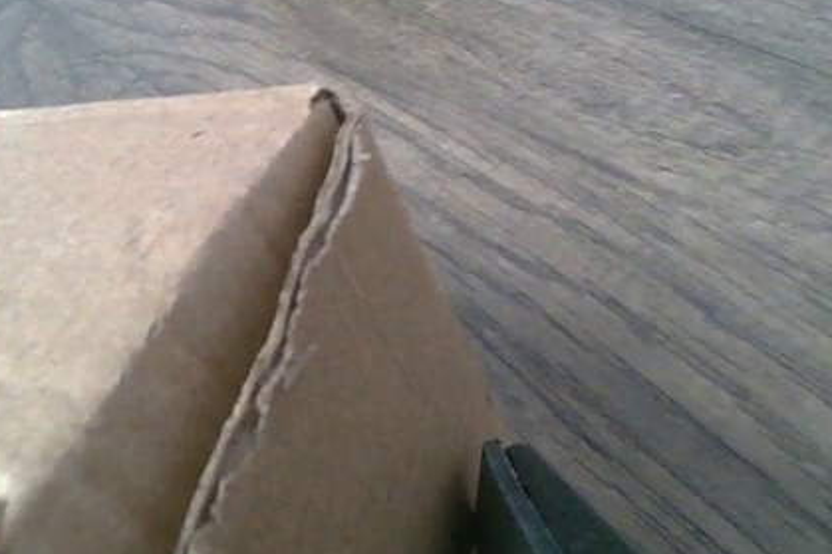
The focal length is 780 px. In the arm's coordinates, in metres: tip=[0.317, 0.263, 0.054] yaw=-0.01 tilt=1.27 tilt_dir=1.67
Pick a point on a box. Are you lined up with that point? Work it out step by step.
Box: pixel (132, 354)
Spot straight below the gripper: (364, 490)
Error right in the picture ≈ 0.001 m
Error up in the picture ≈ -0.014 m (measured parallel to the ground, though from here the point appears above the landing spot)
Picture right, in the arm's axes = (cos(yaw), sin(yaw)) = (cos(-0.01), sin(-0.01)) = (1.000, -0.010)
Picture up, in the arm's axes = (-sin(yaw), cos(yaw)) = (0.010, 1.000)
Move = error right · picture right + error up · picture up = 0.001 · (1.000, -0.010) + (-0.014) · (0.010, 1.000) = (0.001, -0.014) m
New position = tip + move = (0.317, 0.263) + (0.001, -0.014) = (0.318, 0.249) m
Length of the move = √(0.001² + (-0.014)²) = 0.014 m
Lined up (within 0.02 m)? 0.014 < 0.02, so yes
